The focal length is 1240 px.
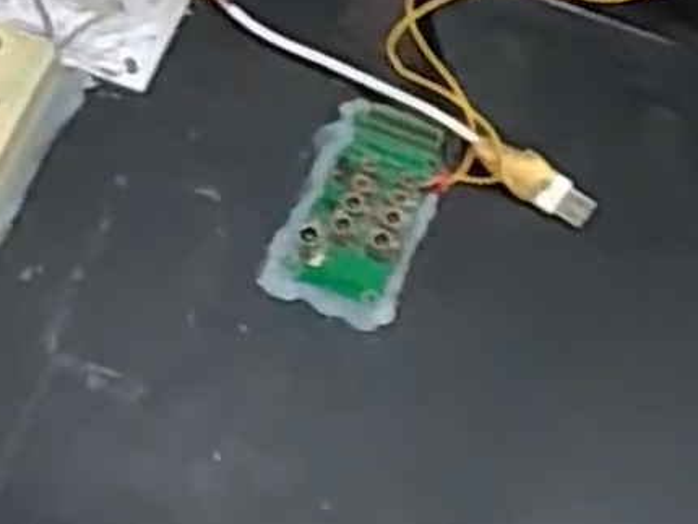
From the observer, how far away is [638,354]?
0.48 meters

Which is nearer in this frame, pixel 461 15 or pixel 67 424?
pixel 67 424

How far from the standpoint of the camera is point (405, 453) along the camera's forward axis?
1.530 feet

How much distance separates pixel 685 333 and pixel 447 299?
9.2 cm

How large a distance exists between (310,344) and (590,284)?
0.11 m

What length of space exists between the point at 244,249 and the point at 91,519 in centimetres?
12.1

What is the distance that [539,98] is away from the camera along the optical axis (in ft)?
1.69

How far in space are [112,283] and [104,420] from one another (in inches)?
2.22

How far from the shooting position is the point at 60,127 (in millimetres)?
510

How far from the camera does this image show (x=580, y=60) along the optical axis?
526mm

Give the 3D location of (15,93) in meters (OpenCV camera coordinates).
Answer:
(-0.130, -0.066, 0.480)

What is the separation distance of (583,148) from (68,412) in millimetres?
229

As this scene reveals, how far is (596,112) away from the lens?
51.6 cm

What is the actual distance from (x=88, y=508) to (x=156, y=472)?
2.8cm

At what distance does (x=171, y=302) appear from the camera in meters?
0.48

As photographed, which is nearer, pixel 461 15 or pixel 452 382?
pixel 452 382

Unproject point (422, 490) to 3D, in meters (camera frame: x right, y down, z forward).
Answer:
(0.027, 0.086, 0.462)

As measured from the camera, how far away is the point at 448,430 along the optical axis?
47.0 cm

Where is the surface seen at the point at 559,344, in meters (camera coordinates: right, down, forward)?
(0.081, 0.032, 0.480)

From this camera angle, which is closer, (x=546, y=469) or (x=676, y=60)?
(x=546, y=469)

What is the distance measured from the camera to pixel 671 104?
517 mm
